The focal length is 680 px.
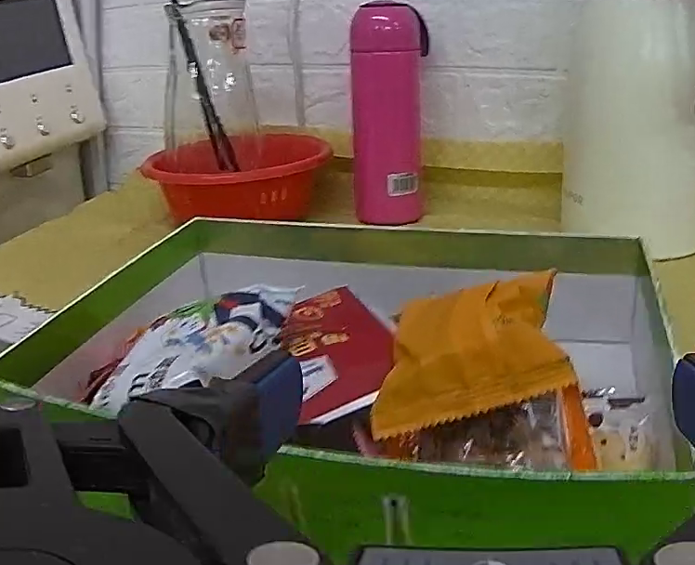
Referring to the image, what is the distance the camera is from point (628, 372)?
0.359 metres

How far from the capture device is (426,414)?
0.764 feet

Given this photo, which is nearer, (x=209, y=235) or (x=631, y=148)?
(x=209, y=235)

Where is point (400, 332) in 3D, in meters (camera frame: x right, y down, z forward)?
(0.020, 0.019, 0.267)

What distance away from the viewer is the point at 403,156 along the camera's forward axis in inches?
24.07

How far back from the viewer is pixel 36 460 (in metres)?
0.077

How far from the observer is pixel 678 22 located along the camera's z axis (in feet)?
1.457

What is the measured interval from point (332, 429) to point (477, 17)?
0.480 metres

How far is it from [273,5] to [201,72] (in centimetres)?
14.6

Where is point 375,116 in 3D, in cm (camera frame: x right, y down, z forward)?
(2.3, -14.5, 60.0)

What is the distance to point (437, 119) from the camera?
66.9 cm

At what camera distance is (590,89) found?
502 millimetres

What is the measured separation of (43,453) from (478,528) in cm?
16.1

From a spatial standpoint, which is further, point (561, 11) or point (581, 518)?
point (561, 11)

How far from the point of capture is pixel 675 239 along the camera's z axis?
0.504 metres

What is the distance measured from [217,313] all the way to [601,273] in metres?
0.214

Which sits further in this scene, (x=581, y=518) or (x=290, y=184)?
(x=290, y=184)

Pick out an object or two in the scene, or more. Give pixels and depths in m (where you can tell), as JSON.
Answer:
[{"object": "red bowl", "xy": [239, 171]}, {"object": "cream thermos jug", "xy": [643, 106], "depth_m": 0.471}, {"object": "green box", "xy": [490, 492], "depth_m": 0.200}, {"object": "pink bottle", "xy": [387, 115], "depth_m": 0.598}]
